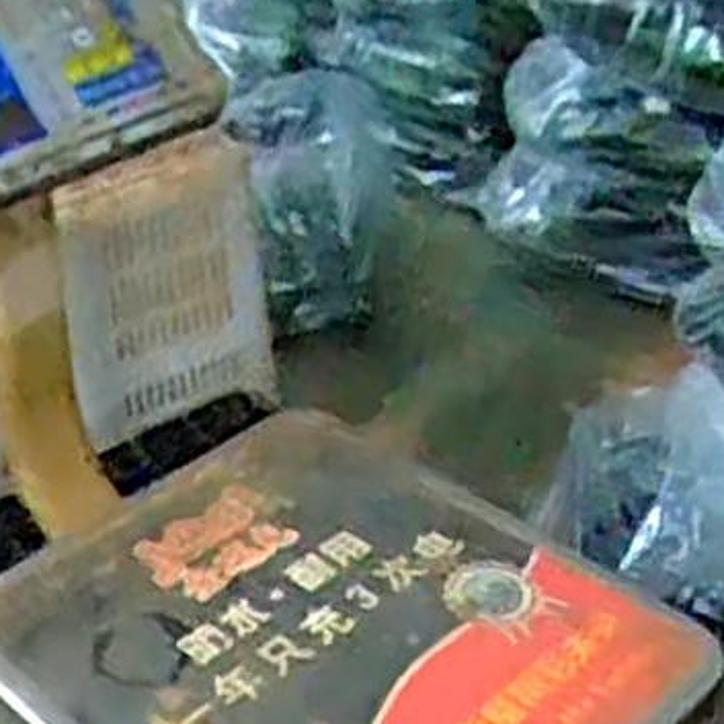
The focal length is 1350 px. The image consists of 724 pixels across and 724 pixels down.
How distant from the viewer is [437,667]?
71.7cm

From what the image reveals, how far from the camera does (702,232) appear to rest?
1.48 metres

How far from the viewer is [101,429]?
3.871ft

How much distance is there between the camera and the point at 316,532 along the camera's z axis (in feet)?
2.71

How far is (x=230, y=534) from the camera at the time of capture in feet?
2.65

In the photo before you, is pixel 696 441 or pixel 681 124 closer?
pixel 696 441

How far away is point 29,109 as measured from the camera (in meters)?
0.72

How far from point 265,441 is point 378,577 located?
0.15 meters

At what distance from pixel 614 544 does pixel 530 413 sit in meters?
0.47

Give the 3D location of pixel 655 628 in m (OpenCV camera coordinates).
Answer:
(0.161, 0.147, 0.752)

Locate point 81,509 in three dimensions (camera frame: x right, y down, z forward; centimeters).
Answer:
(-18.0, 9.4, 85.0)

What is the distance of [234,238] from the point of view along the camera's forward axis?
1.16m

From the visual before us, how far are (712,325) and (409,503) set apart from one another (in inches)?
29.33

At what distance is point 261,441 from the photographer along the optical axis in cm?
88.5

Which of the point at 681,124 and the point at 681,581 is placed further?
the point at 681,124

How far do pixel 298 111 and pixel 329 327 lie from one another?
275mm

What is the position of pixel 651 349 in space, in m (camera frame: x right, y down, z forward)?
(0.336, -0.014, 1.604)

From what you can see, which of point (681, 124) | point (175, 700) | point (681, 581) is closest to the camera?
point (175, 700)

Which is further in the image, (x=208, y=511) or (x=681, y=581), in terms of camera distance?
(x=681, y=581)

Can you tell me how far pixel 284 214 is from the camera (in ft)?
5.04

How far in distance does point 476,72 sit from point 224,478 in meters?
1.02

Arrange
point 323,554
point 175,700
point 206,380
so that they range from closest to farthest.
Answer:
point 175,700
point 323,554
point 206,380

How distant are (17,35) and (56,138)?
5.9cm
